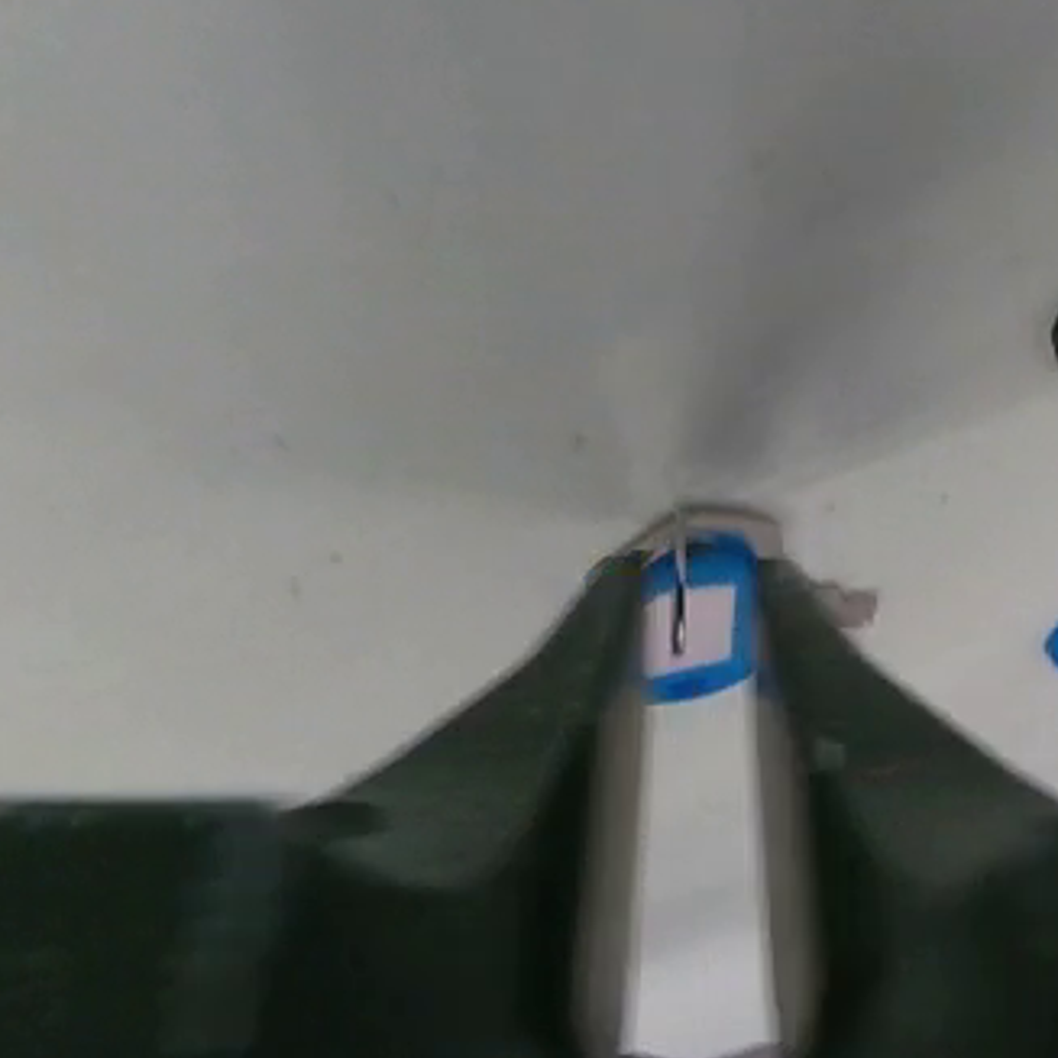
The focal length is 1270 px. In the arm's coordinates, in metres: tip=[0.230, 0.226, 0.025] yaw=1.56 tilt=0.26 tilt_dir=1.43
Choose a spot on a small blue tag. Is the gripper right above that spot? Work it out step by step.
Small blue tag: pixel (697, 632)
Where the gripper would land: (674, 495)
Gap right in the image ≈ 0.001 m
Gap up in the image ≈ -0.027 m
Image right, in the arm's axes = (cos(yaw), sin(yaw)) = (cos(1.56), sin(1.56)) = (0.011, 1.000)
Image up, in the arm's axes = (-sin(yaw), cos(yaw)) = (-1.000, 0.011)
Move = gap right × image right + gap up × image up = 0.001 × (0.011, 1.000) + (-0.027) × (-1.000, 0.011) = (0.027, 0.001) m
New position = tip + move = (0.230, 0.226) + (0.027, 0.001) = (0.257, 0.227) m
Distance to move = √(0.027² + 0.001²) = 0.027 m
Lined up (within 0.02 m)? 0.027 ≥ 0.02, so no
